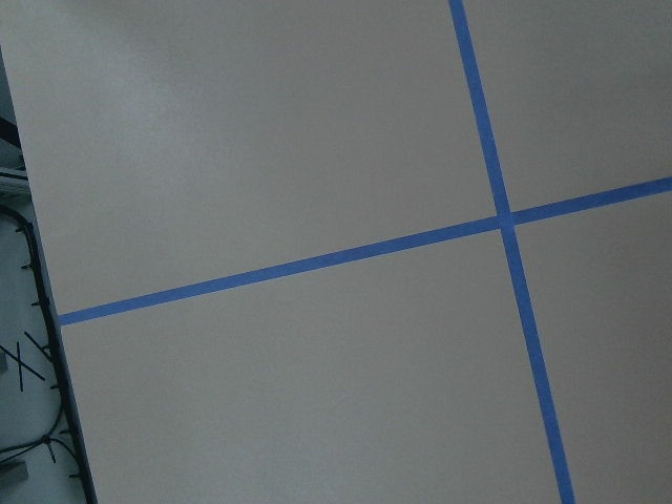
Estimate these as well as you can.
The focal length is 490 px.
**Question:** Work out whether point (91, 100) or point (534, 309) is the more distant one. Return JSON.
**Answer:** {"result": "point (91, 100)"}

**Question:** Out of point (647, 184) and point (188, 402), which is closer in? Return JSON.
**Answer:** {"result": "point (647, 184)"}

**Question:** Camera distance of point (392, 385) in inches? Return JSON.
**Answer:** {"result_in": 16.1}

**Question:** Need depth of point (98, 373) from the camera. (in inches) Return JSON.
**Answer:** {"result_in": 18.6}

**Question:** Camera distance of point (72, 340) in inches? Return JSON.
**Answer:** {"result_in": 18.7}

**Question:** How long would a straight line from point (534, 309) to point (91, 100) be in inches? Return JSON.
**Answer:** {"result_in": 17.9}

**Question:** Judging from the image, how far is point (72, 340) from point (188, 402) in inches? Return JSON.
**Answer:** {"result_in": 5.4}

